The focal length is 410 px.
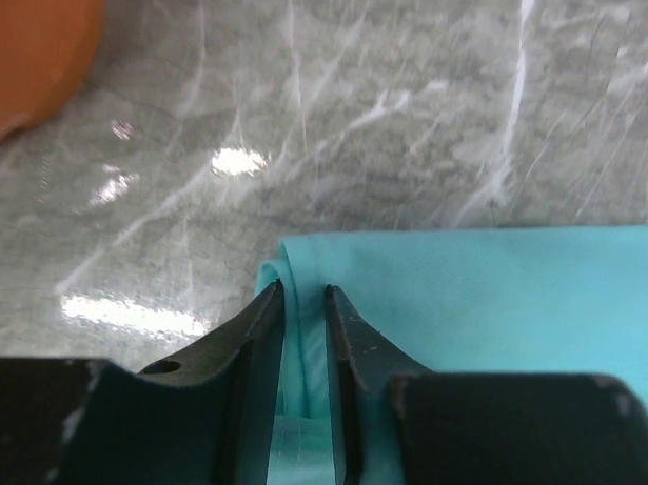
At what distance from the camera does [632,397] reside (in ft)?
0.109

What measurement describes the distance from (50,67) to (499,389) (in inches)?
5.27

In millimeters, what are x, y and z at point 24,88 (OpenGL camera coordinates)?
(-80, 41, -108)

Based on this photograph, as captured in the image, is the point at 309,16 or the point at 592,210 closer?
the point at 309,16

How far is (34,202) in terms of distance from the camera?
149 mm

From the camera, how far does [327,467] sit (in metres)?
0.154

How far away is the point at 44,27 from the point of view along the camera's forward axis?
103mm

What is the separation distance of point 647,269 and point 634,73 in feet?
0.264

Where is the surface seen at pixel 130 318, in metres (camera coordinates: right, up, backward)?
(-0.075, -0.029, -0.158)

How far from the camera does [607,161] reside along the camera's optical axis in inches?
6.71

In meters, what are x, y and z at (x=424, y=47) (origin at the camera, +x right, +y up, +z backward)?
(0.038, 0.074, -0.157)

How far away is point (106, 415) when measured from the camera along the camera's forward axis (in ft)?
0.143

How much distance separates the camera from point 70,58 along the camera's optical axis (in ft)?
0.388

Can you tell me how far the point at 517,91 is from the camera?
0.163 metres

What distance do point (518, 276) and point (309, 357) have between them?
3.46 inches

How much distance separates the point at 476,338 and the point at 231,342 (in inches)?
4.27

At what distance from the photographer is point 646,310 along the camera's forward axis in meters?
0.168

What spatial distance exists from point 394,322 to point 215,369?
9.7 cm

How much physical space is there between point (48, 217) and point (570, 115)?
0.677 feet

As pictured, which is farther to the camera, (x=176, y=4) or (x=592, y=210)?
(x=592, y=210)
